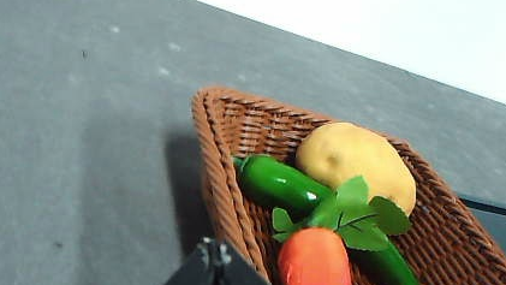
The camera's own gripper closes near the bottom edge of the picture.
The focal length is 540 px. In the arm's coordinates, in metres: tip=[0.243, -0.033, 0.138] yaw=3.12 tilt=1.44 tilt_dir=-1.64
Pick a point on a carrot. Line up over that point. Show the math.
Carrot: at (311, 261)
Going straight down, the gripper lands: below the picture
Offset right in the picture ≈ 0.084 m
Offset up in the picture ≈ 0.130 m
Picture right, in the arm's axes = (cos(yaw), sin(yaw)) = (cos(3.12), sin(3.12)) = (-1.000, 0.022)
Picture up, in the arm's axes = (-sin(yaw), cos(yaw)) = (-0.022, -1.000)
Move = offset right × picture right + offset up × picture up = 0.084 × (-1.000, 0.022) + 0.130 × (-0.022, -1.000) = (-0.087, -0.128) m
Target = tip + move = (0.243, -0.033) + (-0.087, -0.128) = (0.156, -0.161) m
Length of the move = √((-0.087)² + (-0.128)²) = 0.155 m
Lined up before the move (within 0.02 m)? 0.155 ≥ 0.02, so no
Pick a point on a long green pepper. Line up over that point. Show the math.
Long green pepper: at (272, 183)
Going straight down, the gripper lands: below the picture
Offset right in the picture ≈ 0.073 m
Offset up in the picture ≈ 0.213 m
Picture right, in the arm's axes = (cos(yaw), sin(yaw)) = (cos(3.12), sin(3.12)) = (-1.000, 0.022)
Picture up, in the arm's axes = (-sin(yaw), cos(yaw)) = (-0.022, -1.000)
Move = offset right × picture right + offset up × picture up = 0.073 × (-1.000, 0.022) + 0.213 × (-0.022, -1.000) = (-0.078, -0.211) m
Target = tip + move = (0.243, -0.033) + (-0.078, -0.211) = (0.165, -0.244) m
Length of the move = √((-0.078)² + (-0.211)²) = 0.225 m
Lined up before the move (within 0.02 m)? 0.225 ≥ 0.02, so no
